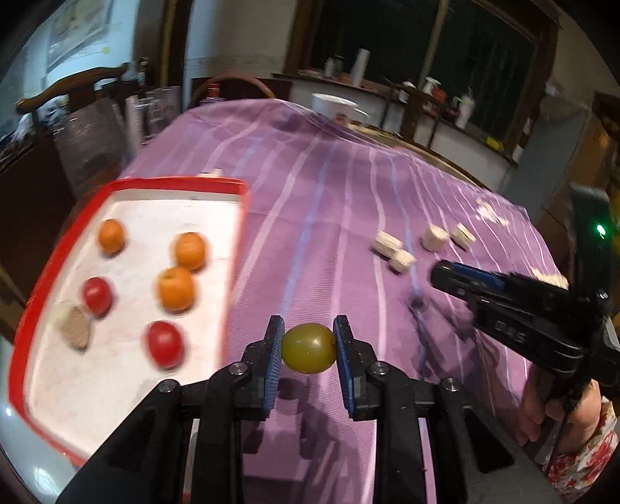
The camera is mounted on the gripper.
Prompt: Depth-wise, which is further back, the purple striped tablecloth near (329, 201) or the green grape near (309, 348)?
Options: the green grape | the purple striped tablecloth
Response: the purple striped tablecloth

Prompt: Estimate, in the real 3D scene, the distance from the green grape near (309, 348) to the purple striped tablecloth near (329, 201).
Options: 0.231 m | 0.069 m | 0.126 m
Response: 0.231 m

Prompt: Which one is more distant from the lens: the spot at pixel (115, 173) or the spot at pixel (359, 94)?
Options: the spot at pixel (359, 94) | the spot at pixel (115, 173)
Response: the spot at pixel (359, 94)

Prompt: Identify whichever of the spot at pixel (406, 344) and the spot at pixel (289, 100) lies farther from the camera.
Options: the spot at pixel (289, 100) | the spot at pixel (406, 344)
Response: the spot at pixel (289, 100)

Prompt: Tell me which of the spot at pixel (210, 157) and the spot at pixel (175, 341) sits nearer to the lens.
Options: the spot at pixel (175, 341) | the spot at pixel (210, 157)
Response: the spot at pixel (175, 341)

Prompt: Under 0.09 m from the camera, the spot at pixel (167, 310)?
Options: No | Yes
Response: No

